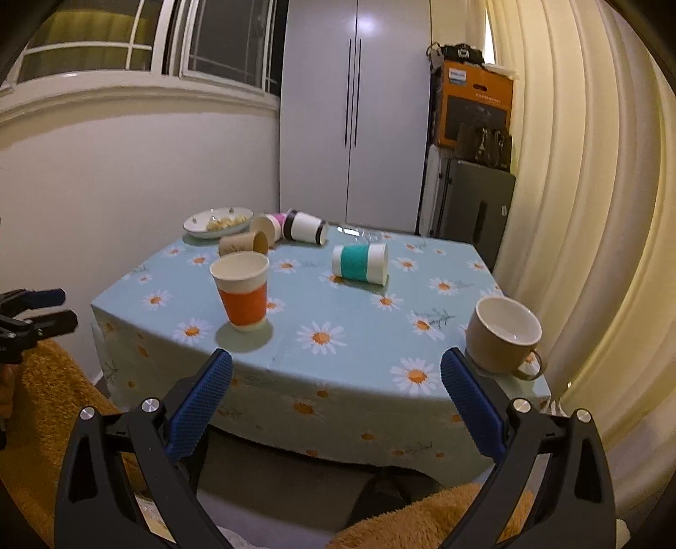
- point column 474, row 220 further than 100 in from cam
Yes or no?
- no
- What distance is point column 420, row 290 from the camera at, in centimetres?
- 45.2 cm
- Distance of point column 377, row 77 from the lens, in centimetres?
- 129.8 cm
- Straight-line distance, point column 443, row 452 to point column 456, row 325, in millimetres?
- 196 mm
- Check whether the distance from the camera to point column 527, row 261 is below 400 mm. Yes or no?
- no
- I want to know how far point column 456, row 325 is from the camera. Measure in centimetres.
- 36.6 cm
